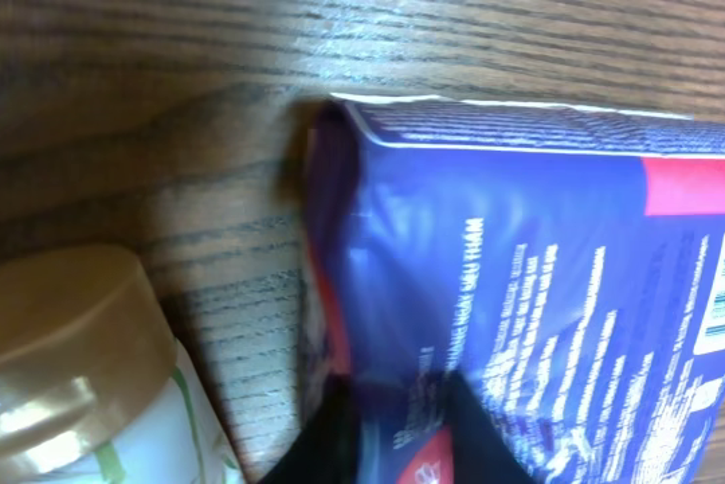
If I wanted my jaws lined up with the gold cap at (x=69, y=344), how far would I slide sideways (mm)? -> left by 57 millimetres
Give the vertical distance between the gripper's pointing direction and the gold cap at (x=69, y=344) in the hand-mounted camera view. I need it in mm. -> up by 23 millimetres
